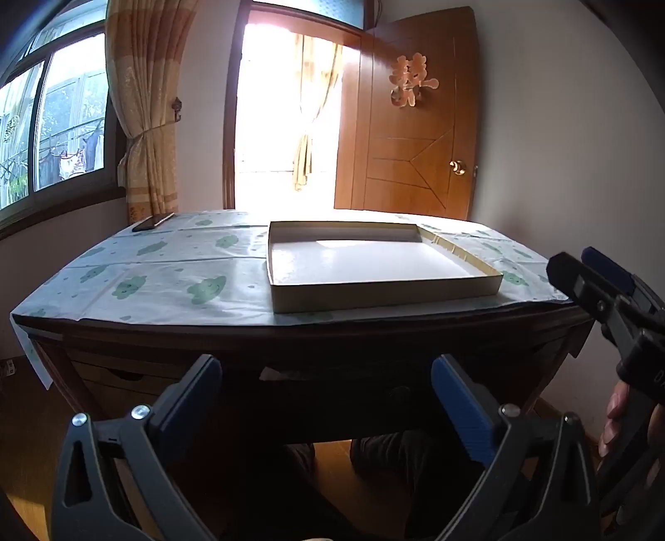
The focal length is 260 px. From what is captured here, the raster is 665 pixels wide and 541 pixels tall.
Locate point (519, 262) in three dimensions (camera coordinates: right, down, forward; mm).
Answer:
(419, -48, 434)

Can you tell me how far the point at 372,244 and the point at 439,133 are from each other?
87.9cm

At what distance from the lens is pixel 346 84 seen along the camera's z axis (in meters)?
1.26

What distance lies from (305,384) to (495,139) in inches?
44.38

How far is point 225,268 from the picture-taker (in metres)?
0.31

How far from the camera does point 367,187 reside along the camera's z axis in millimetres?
1375

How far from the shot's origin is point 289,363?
0.23 meters

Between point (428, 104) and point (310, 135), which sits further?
point (310, 135)

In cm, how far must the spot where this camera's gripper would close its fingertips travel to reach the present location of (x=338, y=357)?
10.5

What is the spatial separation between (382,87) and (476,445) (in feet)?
5.00

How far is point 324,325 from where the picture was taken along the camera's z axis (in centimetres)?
22.3

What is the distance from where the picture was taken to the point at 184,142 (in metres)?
0.88

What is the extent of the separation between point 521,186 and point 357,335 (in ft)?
3.22

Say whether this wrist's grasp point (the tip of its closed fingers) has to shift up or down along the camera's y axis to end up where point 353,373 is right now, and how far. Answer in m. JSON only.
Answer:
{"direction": "down", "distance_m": 0.051}

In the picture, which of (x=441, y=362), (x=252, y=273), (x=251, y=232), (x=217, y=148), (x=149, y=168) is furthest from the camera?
(x=217, y=148)

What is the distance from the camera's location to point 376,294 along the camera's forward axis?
9.29 inches

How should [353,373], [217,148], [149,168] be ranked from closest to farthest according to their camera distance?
1. [353,373]
2. [149,168]
3. [217,148]

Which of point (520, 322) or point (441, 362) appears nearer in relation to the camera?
point (441, 362)

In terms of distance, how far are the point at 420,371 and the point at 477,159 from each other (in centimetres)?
103.0

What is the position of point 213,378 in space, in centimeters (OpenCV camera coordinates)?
(-5.1, 4.2, 10.0)

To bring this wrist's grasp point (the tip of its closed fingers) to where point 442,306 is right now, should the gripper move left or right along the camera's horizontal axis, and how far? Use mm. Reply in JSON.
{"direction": "right", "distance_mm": 125}

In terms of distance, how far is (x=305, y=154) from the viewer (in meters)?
2.69

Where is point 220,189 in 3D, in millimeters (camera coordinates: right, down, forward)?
(-507, -458, 1081)

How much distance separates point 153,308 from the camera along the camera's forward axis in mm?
217

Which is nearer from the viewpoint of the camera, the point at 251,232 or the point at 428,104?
the point at 251,232

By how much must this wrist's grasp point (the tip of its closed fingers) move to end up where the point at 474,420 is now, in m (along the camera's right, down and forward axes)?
(0.052, 0.012, -0.062)

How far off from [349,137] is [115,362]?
159.6 centimetres
